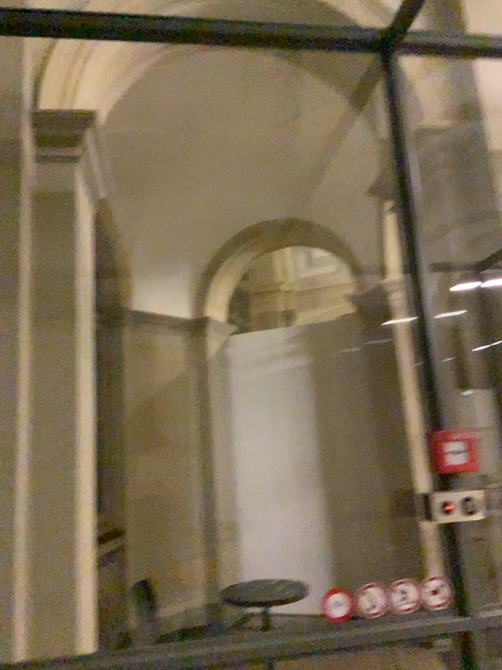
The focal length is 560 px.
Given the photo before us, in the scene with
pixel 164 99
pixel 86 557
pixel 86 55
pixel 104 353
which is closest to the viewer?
pixel 86 557

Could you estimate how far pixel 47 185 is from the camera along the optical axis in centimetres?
238

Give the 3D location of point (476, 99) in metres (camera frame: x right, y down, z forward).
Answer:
(1.11, -1.12, 2.73)

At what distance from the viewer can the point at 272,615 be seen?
67.0 inches

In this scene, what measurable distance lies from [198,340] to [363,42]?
4.43 feet

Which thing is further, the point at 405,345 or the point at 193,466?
the point at 405,345

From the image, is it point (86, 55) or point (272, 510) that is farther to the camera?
point (86, 55)

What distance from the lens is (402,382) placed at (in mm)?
1813

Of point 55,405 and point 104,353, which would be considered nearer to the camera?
point 55,405

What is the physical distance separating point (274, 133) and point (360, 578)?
388cm

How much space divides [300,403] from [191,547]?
556 millimetres

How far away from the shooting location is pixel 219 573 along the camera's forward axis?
1691 millimetres

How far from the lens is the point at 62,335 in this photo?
2.20 metres

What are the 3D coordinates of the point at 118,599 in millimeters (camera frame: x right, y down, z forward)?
(-504, 1034, 2121)

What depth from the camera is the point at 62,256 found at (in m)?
2.28

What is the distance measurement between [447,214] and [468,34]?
86 centimetres

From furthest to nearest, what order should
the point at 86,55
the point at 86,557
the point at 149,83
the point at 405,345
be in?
the point at 149,83
the point at 86,55
the point at 86,557
the point at 405,345

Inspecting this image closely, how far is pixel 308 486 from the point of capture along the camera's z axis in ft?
5.74

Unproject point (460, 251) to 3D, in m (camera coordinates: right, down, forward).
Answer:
(1.02, -0.37, 2.71)

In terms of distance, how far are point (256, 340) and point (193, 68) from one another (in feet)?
8.80

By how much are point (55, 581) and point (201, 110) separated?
3.60 meters

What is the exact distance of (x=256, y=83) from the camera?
4082 mm

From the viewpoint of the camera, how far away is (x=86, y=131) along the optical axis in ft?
8.15
